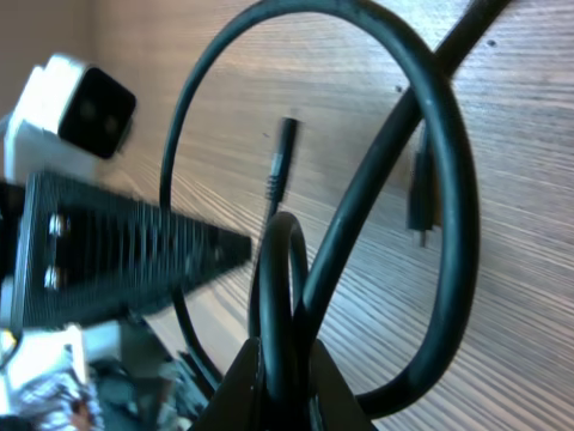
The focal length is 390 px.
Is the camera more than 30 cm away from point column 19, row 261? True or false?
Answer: False.
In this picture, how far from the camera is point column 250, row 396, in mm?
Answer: 65 mm.
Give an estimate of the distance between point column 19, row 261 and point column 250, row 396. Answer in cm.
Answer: 13 cm.
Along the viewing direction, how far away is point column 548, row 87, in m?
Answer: 0.16 m.
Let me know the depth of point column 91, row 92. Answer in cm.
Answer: 20 cm.
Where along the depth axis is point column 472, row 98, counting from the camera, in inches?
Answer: 7 in.
